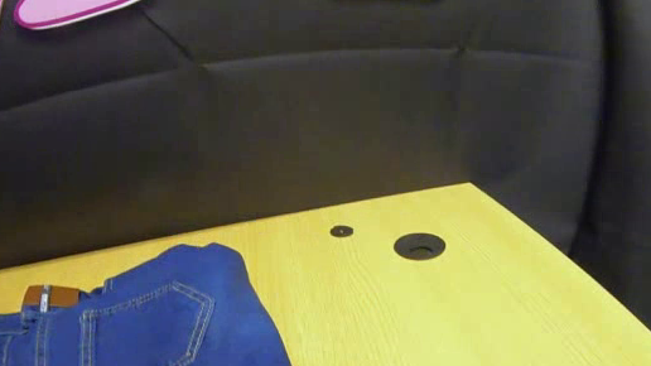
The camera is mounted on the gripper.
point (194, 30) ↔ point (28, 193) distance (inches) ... 11.9
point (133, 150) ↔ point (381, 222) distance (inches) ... 12.2
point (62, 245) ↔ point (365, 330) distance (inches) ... 16.6
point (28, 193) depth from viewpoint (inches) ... 16.0
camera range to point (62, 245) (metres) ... 0.459
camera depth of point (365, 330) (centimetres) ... 31.0
